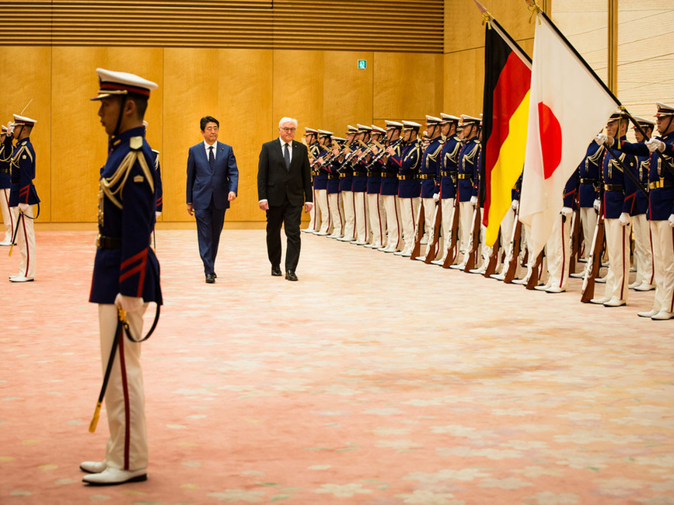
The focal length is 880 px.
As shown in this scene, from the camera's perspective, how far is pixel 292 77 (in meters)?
18.2

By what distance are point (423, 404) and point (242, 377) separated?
1.10 metres

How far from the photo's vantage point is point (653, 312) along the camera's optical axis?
726 centimetres

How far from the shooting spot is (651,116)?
11.6 meters

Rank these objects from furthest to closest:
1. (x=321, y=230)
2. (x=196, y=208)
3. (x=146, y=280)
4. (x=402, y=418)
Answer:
1. (x=321, y=230)
2. (x=196, y=208)
3. (x=402, y=418)
4. (x=146, y=280)

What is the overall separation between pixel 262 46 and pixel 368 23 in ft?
7.55

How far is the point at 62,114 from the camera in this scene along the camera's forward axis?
17305 mm

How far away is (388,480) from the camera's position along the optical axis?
3.31 metres

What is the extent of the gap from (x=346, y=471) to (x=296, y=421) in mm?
723

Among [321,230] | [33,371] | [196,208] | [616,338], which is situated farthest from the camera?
[321,230]

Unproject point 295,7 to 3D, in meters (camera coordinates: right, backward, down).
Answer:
(-0.86, -18.14, -5.04)

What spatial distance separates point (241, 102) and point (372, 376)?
13.6m

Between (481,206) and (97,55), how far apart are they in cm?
1078

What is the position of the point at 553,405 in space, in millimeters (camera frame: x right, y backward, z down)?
(1083, -4421, 766)

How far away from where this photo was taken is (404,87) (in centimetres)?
1865

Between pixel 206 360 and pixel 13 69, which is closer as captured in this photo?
pixel 206 360

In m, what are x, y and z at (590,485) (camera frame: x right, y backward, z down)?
(0.94, -3.26, 0.86)

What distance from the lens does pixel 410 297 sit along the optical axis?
27.2ft

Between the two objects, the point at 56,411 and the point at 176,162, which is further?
the point at 176,162

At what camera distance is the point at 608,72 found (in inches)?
490

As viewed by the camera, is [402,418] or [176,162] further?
[176,162]

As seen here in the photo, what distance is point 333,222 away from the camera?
632 inches

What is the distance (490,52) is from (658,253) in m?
2.59
